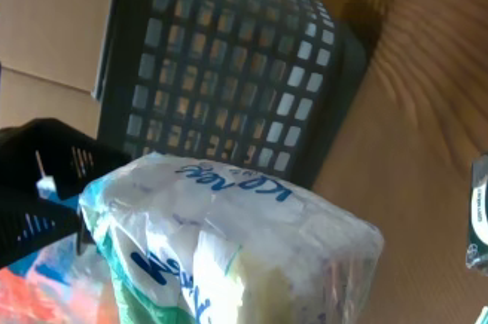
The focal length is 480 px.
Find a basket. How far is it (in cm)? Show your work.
Pixel: (220, 70)
Edges: (105, 47), (341, 87)
Size in pixels = √((341 - 105)² + (87 - 47)²) = 239 px
Actual size ≈ 26.1 cm
Distance = focal length · actual size / size in pixels = 480 · 26.1 / 239 = 52.4 cm
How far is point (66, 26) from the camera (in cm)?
84.0
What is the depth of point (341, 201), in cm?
51.5
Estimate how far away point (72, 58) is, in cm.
86.8
